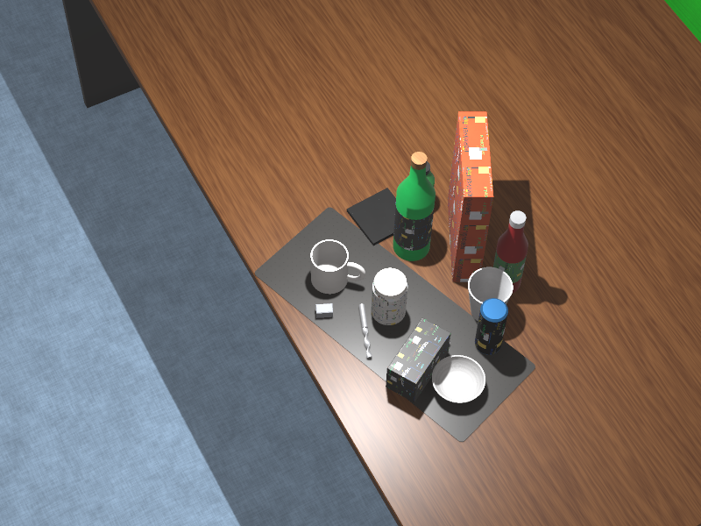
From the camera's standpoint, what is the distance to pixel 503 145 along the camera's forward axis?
3.225 meters

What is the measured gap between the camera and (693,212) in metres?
3.138

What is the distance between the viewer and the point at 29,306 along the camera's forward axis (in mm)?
3733

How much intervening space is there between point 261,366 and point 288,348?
8.3 centimetres

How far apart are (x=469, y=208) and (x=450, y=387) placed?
1.165 ft

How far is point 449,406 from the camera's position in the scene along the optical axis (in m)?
2.886

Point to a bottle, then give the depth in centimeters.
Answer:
(513,249), 289.7 centimeters

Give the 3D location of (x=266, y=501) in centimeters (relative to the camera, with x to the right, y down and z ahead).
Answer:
(-19.3, 54.8, 346.4)

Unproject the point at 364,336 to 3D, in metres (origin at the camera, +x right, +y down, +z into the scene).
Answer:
(0.028, 0.144, 2.959)

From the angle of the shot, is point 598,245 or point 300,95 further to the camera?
point 300,95

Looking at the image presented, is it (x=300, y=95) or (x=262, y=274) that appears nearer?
(x=262, y=274)

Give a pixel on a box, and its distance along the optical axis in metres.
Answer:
(417, 359), 2.852 metres

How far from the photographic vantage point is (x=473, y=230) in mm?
2879

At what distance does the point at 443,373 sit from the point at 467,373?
1.82 inches

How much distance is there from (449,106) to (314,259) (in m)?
0.520

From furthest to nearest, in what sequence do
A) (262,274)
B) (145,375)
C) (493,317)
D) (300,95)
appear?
1. (145,375)
2. (300,95)
3. (262,274)
4. (493,317)

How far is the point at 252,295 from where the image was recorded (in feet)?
12.332

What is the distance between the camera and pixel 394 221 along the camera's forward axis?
3.003 m

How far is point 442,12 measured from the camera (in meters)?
3.425
